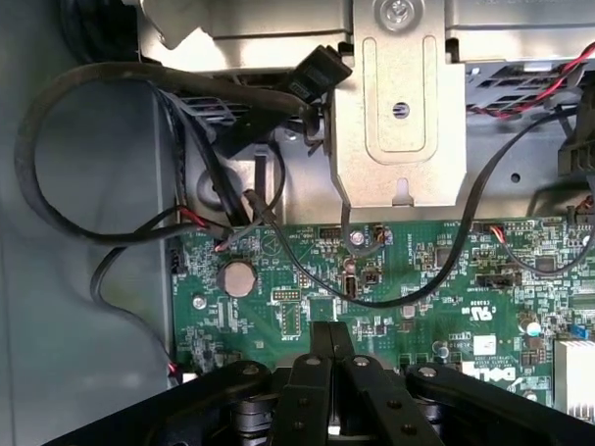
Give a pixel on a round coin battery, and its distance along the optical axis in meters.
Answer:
(238, 278), 0.224 meters

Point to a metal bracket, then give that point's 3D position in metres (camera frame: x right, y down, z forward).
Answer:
(402, 121), at (0.039, -0.038, 0.143)

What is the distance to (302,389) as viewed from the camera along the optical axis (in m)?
0.09

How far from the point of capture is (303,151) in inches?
9.47

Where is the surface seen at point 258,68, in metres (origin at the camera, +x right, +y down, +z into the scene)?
(-0.015, -0.059, 0.148)

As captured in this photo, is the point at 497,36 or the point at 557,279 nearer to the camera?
the point at 497,36

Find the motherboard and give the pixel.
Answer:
[417,335]

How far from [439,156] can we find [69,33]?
0.14m

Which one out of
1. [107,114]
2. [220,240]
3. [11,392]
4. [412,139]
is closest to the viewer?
[11,392]

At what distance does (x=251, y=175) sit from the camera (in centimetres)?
24.5

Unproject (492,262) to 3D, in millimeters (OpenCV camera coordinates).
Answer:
(115, 23, 225)

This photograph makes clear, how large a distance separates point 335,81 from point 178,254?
0.458ft

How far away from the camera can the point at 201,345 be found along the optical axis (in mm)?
231

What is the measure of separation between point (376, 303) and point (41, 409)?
0.17 m

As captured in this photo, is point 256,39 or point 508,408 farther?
point 256,39

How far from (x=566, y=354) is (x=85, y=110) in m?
0.27

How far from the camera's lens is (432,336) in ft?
0.74

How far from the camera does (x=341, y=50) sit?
0.15 meters

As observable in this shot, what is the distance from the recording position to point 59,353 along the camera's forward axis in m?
0.13

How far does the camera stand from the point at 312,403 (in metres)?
0.09
